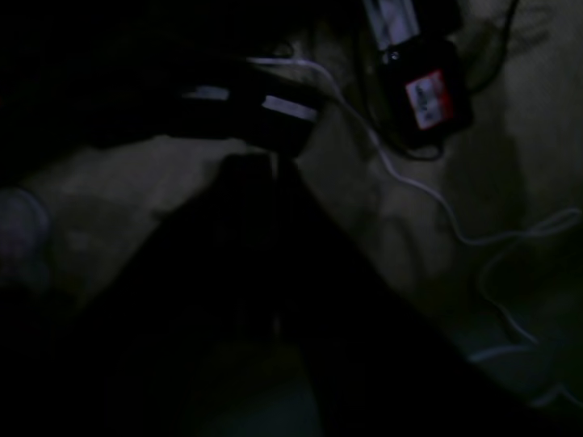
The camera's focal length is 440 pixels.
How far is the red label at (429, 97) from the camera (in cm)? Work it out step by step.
Real size ≈ 7.3 cm
Edges: (422, 77), (438, 123)
Size in the image = √((438 − 422)² + (123 − 77)²) = 49 px
Distance = focal length × real size / size in the image = 440 × 7.3 / 49 = 65.6 cm
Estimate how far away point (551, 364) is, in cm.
106.4
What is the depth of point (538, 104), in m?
0.746
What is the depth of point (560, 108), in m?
0.750
